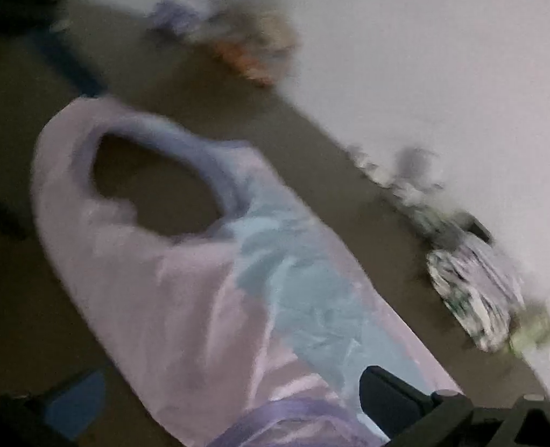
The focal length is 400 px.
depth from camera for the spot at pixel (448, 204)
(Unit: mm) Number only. 764
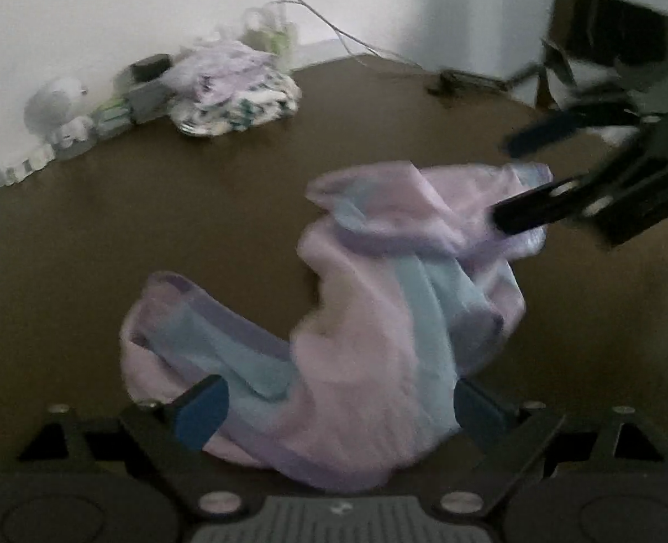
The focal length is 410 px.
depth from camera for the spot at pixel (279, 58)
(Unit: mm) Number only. 615
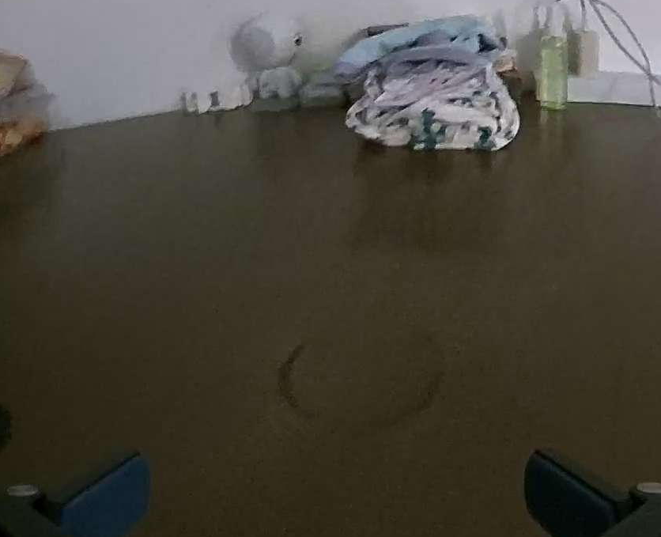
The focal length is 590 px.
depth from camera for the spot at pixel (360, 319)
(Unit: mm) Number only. 312
